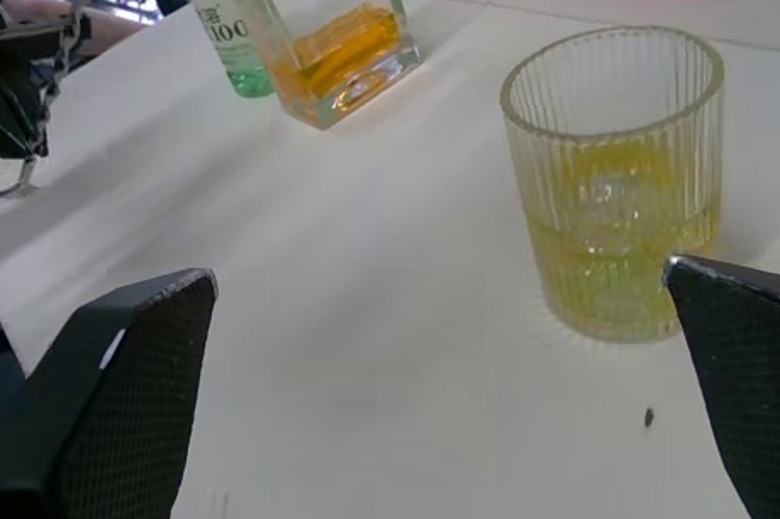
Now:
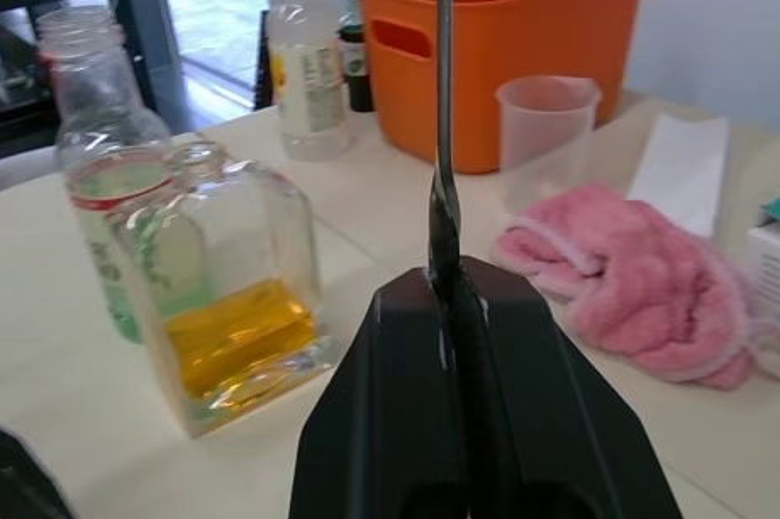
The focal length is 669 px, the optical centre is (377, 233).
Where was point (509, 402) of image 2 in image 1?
on the gripper
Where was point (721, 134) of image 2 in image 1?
out of view
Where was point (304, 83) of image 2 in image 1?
out of view
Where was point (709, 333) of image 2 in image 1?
out of view
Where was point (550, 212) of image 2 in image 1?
out of view
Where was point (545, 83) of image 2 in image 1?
out of view
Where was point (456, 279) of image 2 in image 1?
on the gripper
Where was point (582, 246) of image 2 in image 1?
out of view
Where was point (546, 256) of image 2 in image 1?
out of view
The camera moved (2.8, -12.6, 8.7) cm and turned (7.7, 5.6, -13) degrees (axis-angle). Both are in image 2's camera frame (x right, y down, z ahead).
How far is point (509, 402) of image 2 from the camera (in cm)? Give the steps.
Match in image 1: it moves with the camera, so can't triangulate
Depth by eye ≈ 6.4 cm
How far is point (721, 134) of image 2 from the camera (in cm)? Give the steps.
Match in image 1: out of view, so can't triangulate
Depth by eye ≈ 57.8 cm
